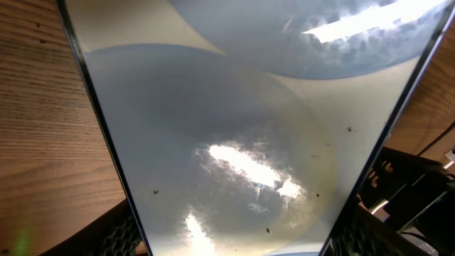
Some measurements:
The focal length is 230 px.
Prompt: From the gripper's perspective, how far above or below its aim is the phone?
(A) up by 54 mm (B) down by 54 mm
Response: A

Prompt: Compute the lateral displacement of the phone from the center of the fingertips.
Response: right by 7 mm

